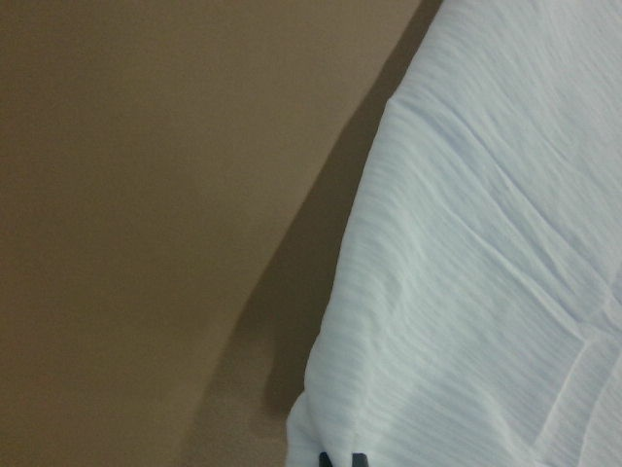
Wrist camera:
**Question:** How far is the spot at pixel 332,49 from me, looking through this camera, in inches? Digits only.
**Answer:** 7.1

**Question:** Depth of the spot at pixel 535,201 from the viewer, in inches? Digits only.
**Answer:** 8.3

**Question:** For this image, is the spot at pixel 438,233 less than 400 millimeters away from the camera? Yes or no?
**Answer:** Yes.

